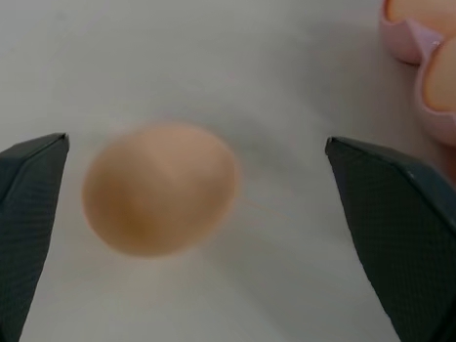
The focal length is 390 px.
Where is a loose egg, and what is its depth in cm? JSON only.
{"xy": [159, 187], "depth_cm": 11.2}
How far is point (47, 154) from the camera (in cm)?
8.4
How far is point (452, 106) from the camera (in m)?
0.140
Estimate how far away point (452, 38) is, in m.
0.152
